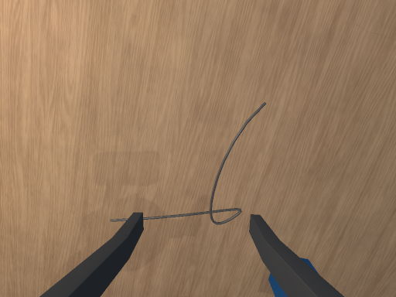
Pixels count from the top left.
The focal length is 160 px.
Euclidean point 252,38–point 69,77 (meters): 0.227
Euclidean point 274,140–point 104,46 (meters): 0.238
Euclidean point 46,155–point 205,218 (meters): 0.240
point 205,218 vs point 264,37 farther: point 205,218
far object point 252,38 vs point 46,155: point 46,155
distance from camera to point 274,140 (meters): 0.204
depth to point 104,46 (meters): 0.193
camera range to point 69,77 (meters): 0.202
